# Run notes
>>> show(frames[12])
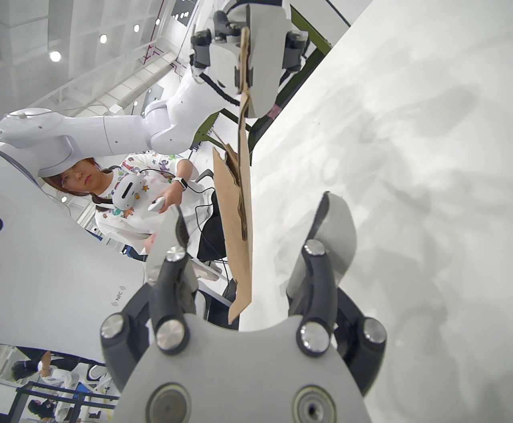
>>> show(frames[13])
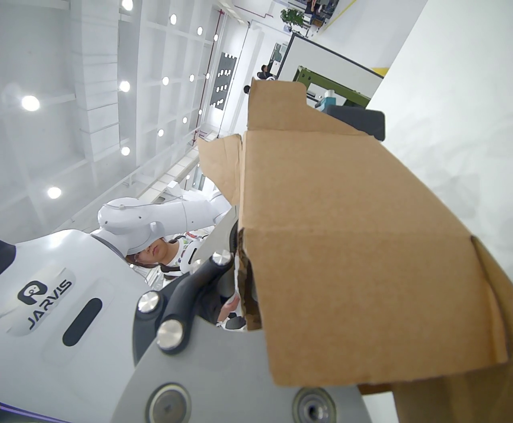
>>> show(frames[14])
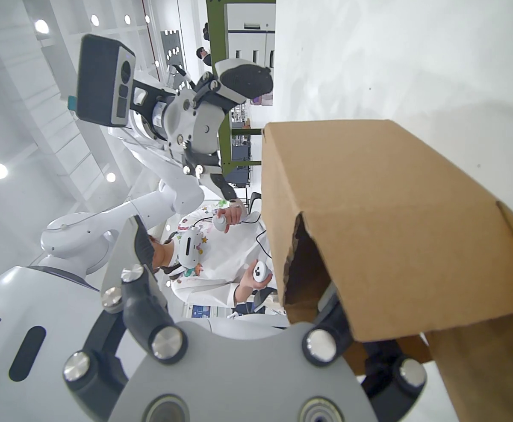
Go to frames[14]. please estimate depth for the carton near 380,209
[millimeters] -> About 71 millimeters from the camera.
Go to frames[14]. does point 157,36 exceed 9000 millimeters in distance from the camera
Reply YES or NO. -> NO.
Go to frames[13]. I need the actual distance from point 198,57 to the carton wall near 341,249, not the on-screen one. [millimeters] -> 7437 millimeters
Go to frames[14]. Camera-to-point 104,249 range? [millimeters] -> Somewhere near 465 millimeters.
